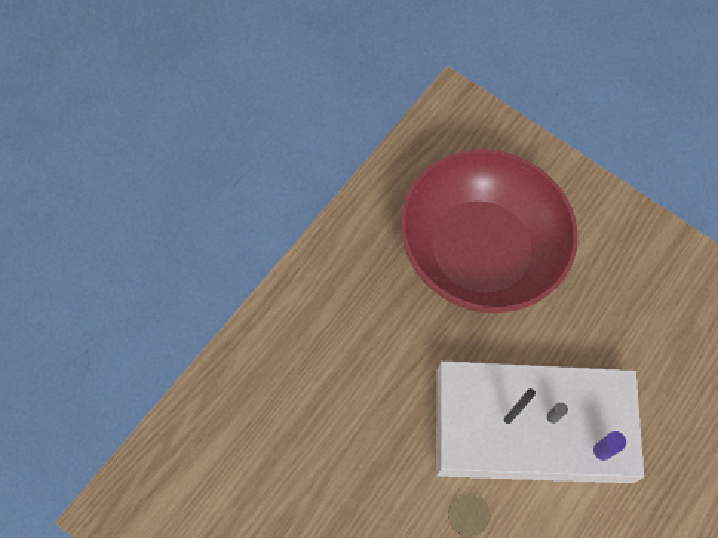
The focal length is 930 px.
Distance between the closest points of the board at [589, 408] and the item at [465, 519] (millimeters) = 9 millimeters
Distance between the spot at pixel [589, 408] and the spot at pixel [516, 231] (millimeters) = 112 millimeters
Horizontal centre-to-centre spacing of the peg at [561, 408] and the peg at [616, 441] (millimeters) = 31 millimeters
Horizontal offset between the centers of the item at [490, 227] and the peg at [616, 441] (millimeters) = 132 millimeters
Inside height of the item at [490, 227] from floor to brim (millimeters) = 23 millimeters
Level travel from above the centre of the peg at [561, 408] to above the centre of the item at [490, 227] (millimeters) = 107 millimeters
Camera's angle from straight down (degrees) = 24 deg
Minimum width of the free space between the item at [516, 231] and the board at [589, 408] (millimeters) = 26 millimeters
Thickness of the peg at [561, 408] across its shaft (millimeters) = 7 millimeters
